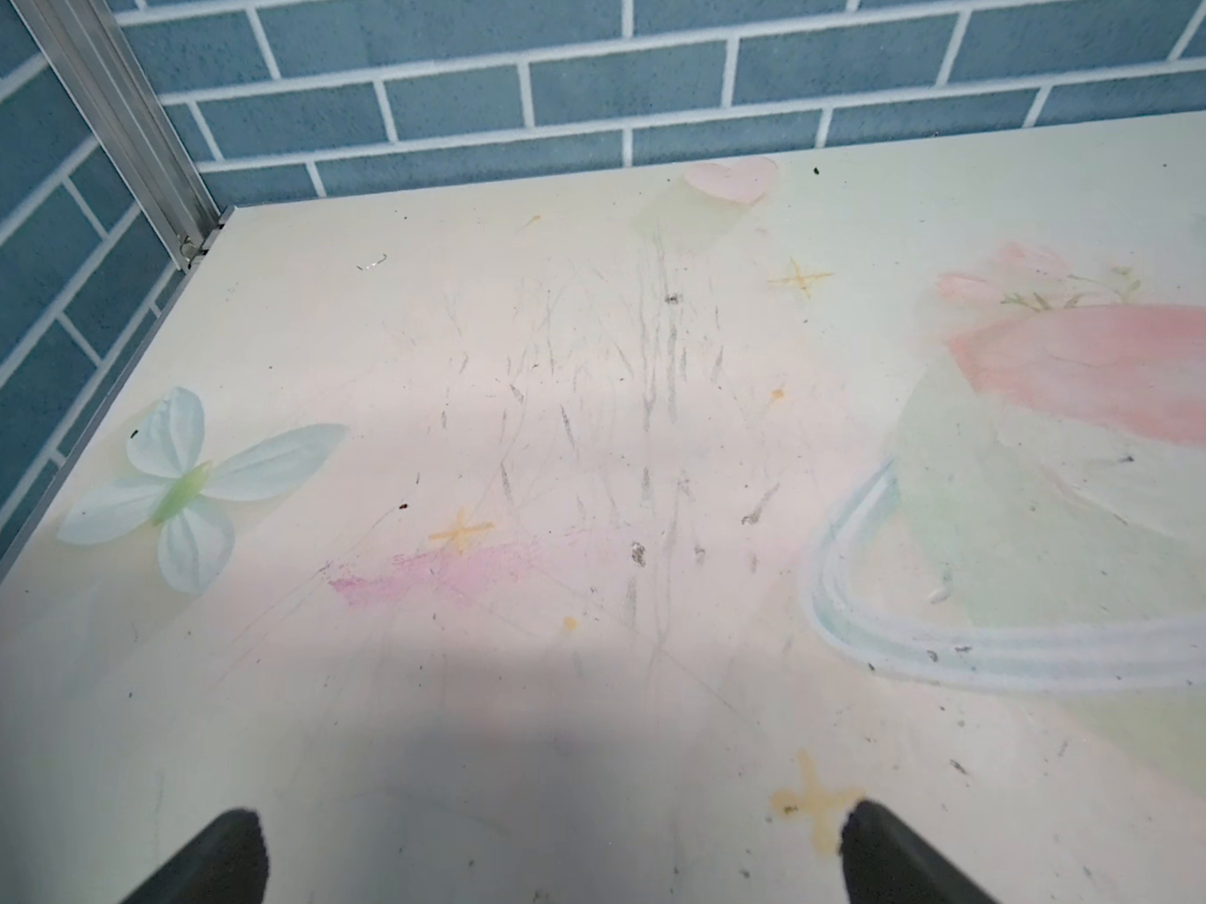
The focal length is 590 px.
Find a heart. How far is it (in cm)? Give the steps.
Location: (736, 182)
Edge pixels: (693, 187), (773, 178)
Span in pixels = √((773 - 693)² + (187 - 178)²) = 81 px
Actual span ≈ 4.6 cm
Distance = focal length · actual span / span in pixels = 590 · 4.6 / 81 = 33.5 cm
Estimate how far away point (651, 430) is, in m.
0.23
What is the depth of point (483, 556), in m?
0.21
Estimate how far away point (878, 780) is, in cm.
15.4
